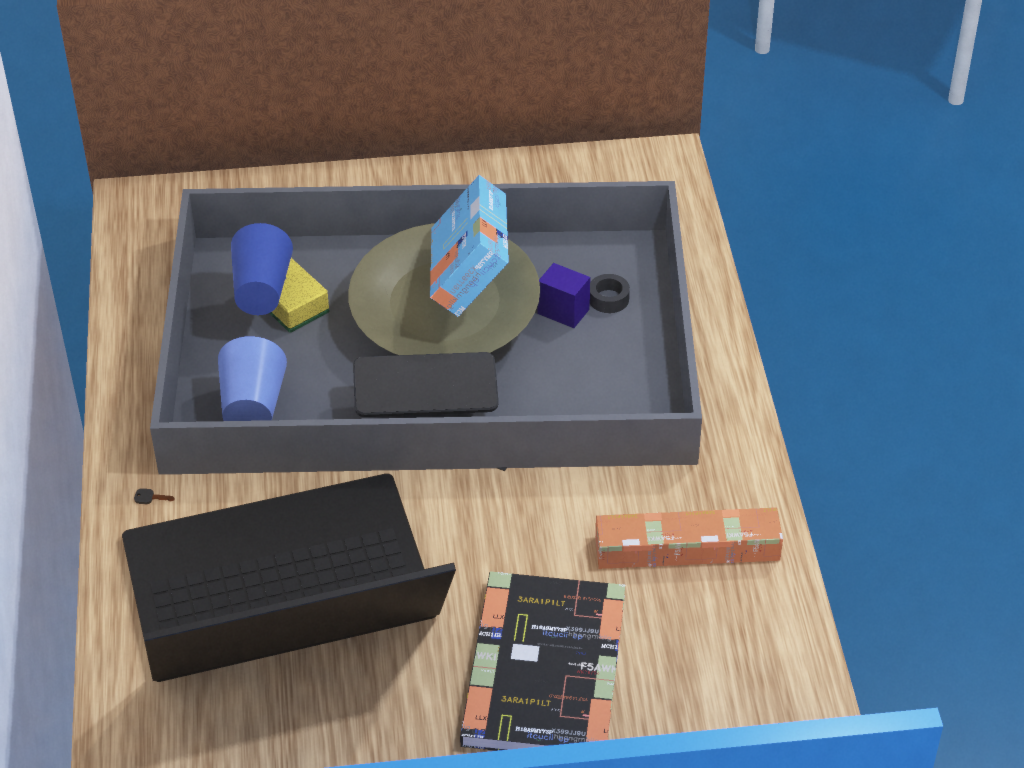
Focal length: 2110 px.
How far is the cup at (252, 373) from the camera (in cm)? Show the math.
Actual size ~ 9.8 cm
Opposite edges: (252, 337), (252, 420)
Size in the image = 420 - 337 = 83 px
Depth = focal length * actual size / size in the image = 2110 * 9.8 / 83 = 249.1 cm
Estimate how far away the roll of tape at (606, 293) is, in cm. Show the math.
Actual size ~ 4.6 cm
Opposite edges: (590, 293), (629, 293)
Size in the image = 629 - 590 = 39 px
Depth = focal length * actual size / size in the image = 2110 * 4.6 / 39 = 248.9 cm
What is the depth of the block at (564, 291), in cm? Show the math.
Actual size ~ 6.4 cm
Opposite edges: (554, 319), (573, 270)
Size in the image = sqrt((573 - 554)**2 + (319 - 270)**2) = 53 px
Depth = focal length * actual size / size in the image = 2110 * 6.4 / 53 = 254.8 cm
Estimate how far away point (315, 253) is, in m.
2.593
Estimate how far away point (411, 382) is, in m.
2.367
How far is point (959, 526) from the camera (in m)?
3.182
